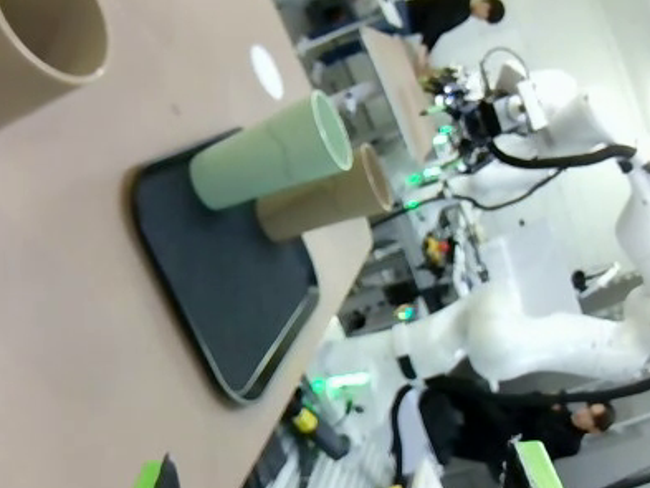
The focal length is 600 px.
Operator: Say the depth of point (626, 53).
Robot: About 4.299 meters
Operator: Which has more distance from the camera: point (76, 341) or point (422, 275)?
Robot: Point (422, 275)
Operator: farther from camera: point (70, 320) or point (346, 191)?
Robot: Point (346, 191)
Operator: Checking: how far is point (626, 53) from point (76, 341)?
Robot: About 4.961 meters
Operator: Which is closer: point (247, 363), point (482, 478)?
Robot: Point (247, 363)
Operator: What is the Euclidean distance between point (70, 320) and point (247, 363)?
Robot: About 0.244 meters
